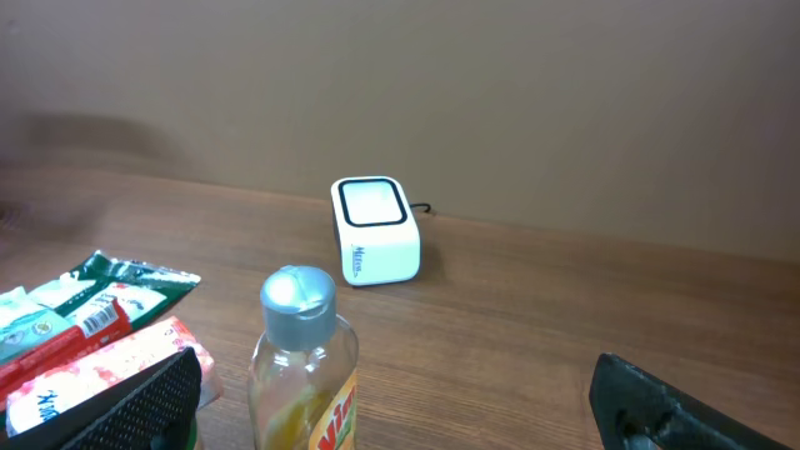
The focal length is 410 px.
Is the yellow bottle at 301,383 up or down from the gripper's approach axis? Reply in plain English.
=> It's down.
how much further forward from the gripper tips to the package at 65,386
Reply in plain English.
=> Close to 0.062 m.
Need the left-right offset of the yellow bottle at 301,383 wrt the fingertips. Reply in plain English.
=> That's 0.041 m left.
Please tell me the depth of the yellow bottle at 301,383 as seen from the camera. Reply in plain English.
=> Looks like 0.174 m.
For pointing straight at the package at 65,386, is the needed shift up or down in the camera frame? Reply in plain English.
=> In the picture, down.
